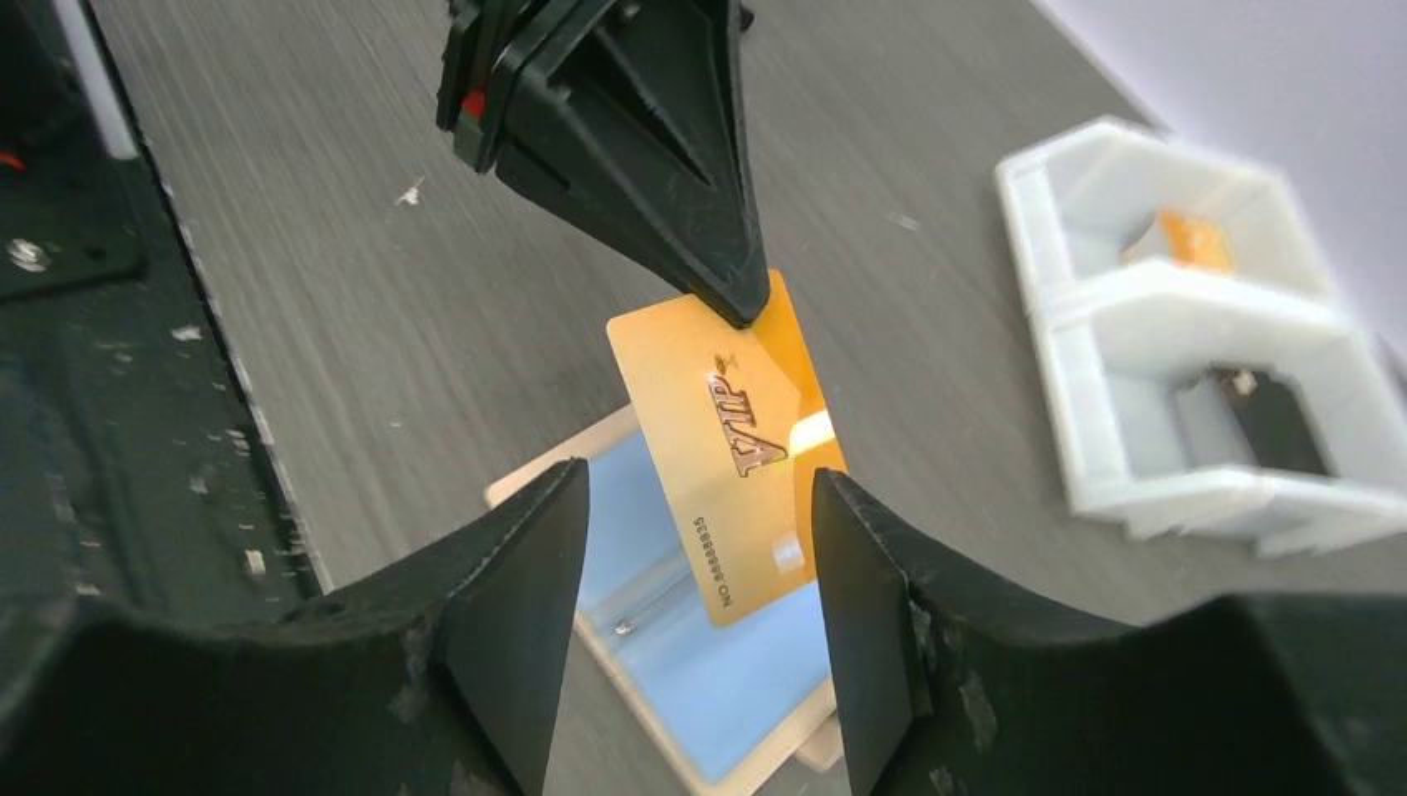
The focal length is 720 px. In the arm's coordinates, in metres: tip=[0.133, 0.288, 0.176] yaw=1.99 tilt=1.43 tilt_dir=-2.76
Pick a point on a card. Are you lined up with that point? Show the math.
Card: at (720, 382)
Spot straight below the gripper: (602, 646)
Gap right in the image ≈ 0.012 m
Gap up in the image ≈ 0.039 m
Image right, in the arm's axes = (cos(yaw), sin(yaw)) = (cos(1.99), sin(1.99)) = (-0.407, 0.913)
Image up, in the arm's axes = (-sin(yaw), cos(yaw)) = (-0.913, -0.407)
Move = gap right × image right + gap up × image up = 0.012 × (-0.407, 0.913) + 0.039 × (-0.913, -0.407) = (-0.040, -0.005) m
Goal = tip + move = (0.133, 0.288) + (-0.040, -0.005) = (0.093, 0.283) m
Length of the move = √((-0.040)² + (-0.005)²) = 0.040 m
Lined up (within 0.02 m)? 0.040 ≥ 0.02, so no
